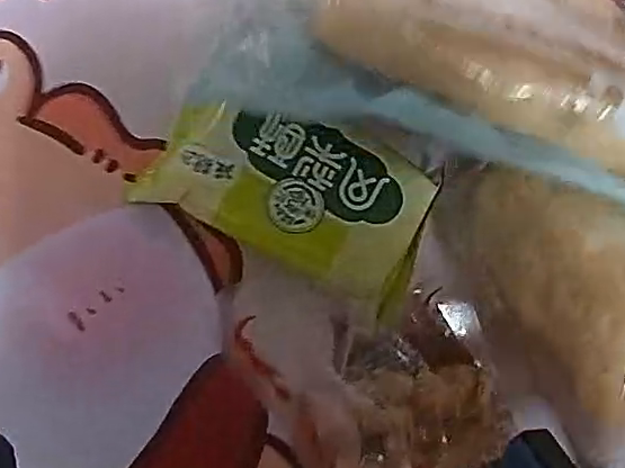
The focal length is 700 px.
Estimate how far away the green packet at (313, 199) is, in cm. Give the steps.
Real span: about 6.4 cm
Edge pixels: (173, 132), (417, 249)
Span in the image = sqrt((417 - 173)^2 + (249 - 132)^2) = 271 px
Distance from the camera = focal length * real span / span in the image = 700 * 6.4 / 271 = 16.5 cm
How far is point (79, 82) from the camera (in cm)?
18.0
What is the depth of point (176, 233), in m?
0.171
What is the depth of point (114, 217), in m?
0.170
